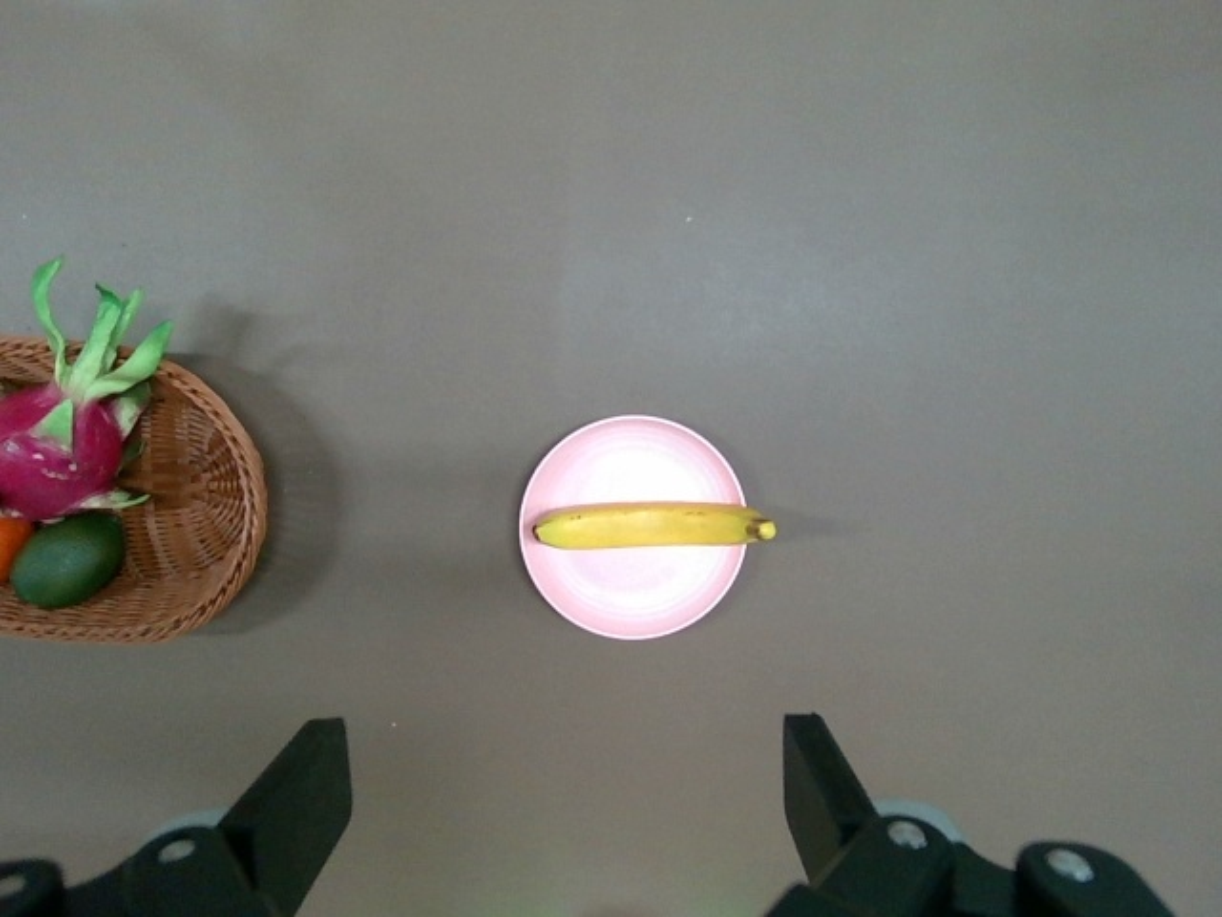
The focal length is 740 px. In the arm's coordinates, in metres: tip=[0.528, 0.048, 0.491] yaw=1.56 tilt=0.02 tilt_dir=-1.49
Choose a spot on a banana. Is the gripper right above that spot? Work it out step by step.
Banana: at (600, 524)
Where the gripper would land: (607, 465)
Offset right in the picture ≈ -0.005 m
Offset up in the picture ≈ -0.042 m
Picture right, in the arm's axes = (cos(yaw), sin(yaw)) = (cos(1.56), sin(1.56)) = (0.011, 1.000)
Picture up, in the arm's axes = (-sin(yaw), cos(yaw)) = (-1.000, 0.011)
Move = offset right × picture right + offset up × picture up = -0.005 × (0.011, 1.000) + (-0.042) × (-1.000, 0.011) = (0.042, -0.005) m
Goal = tip + move = (0.528, 0.048) + (0.042, -0.005) = (0.570, 0.043) m
Distance to move = √(0.042² + (-0.005)²) = 0.042 m
Lined up (within 0.02 m)? 0.042 ≥ 0.02, so no
